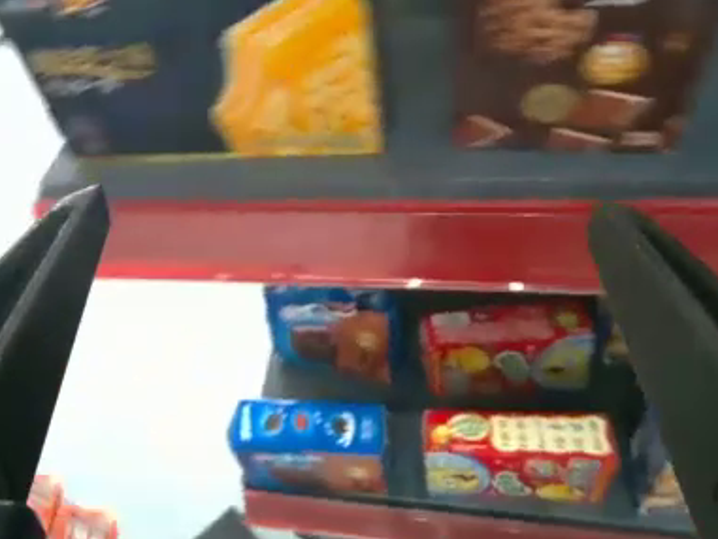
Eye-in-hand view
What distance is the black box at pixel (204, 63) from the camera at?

25.8 cm

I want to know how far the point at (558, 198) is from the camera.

26.0 cm

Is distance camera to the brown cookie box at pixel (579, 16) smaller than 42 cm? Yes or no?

yes

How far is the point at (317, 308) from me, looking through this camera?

62.4 cm

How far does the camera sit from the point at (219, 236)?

28.9 cm

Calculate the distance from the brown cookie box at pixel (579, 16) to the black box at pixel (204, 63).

14.8 cm

